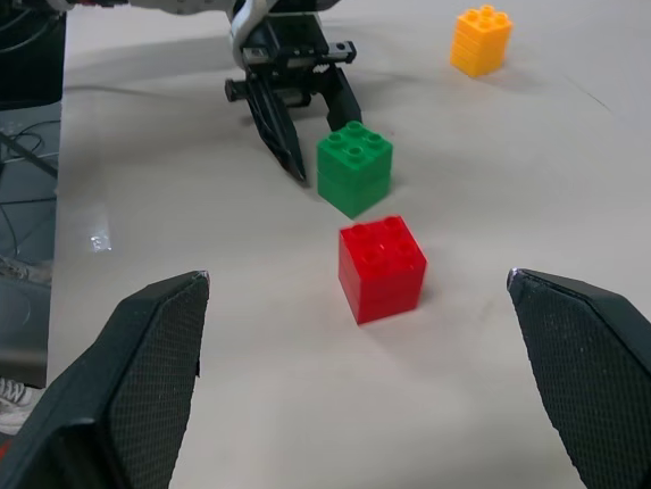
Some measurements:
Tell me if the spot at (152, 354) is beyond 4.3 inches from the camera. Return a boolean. False
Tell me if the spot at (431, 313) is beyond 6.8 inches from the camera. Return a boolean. True
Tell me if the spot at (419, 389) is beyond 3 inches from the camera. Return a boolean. True
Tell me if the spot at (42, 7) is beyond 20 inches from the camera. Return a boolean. False
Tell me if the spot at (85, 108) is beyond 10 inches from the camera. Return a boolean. True
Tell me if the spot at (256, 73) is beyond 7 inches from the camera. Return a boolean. True
